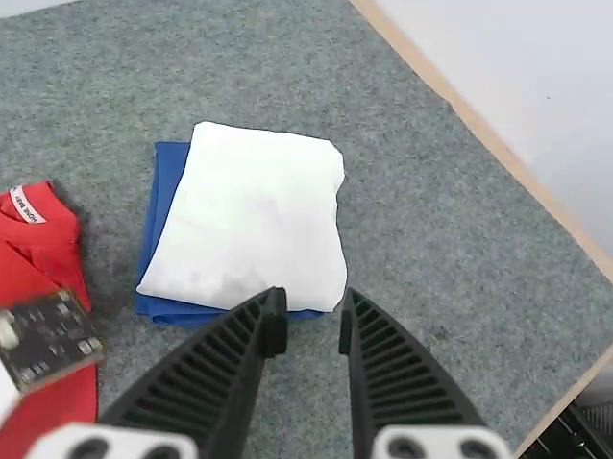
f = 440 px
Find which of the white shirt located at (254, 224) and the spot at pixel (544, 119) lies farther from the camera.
The spot at pixel (544, 119) sits farther back.
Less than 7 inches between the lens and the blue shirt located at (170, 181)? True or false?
false
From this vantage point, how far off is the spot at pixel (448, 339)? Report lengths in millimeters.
344 millimeters from the camera.
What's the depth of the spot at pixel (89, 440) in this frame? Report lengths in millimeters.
About 73 millimeters from the camera.
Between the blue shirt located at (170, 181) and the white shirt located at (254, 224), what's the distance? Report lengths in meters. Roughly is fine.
Looks like 0.07 meters.
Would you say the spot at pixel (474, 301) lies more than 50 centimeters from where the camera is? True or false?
false
